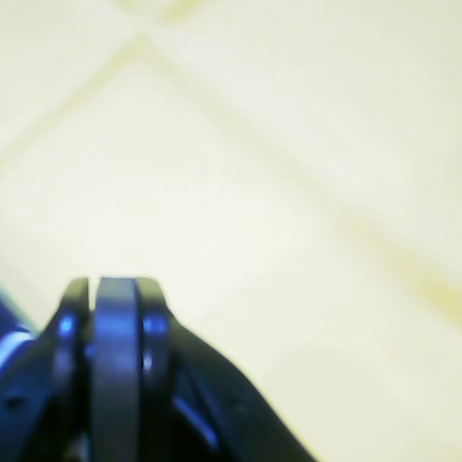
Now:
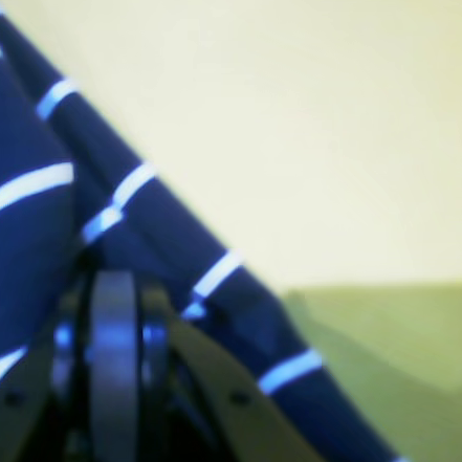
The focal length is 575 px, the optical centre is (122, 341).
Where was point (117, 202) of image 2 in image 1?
hidden
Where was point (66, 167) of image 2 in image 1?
hidden
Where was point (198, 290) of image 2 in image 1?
out of view
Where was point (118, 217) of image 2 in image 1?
hidden
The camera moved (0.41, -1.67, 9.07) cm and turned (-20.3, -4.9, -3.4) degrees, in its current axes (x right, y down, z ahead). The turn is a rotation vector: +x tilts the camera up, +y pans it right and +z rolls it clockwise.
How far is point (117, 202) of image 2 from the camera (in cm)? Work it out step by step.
Match in image 1: hidden, so can't triangulate
Estimated depth ≈ 13.0 cm
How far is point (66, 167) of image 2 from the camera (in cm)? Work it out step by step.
Match in image 1: hidden, so can't triangulate
Estimated depth ≈ 13.4 cm
